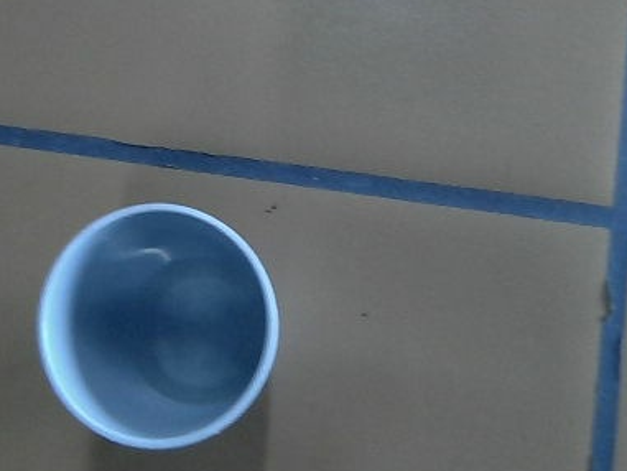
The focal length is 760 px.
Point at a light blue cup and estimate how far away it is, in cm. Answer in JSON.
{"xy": [157, 310], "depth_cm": 33.6}
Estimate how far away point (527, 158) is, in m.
0.353
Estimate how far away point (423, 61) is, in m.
0.363
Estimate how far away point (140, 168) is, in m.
0.364
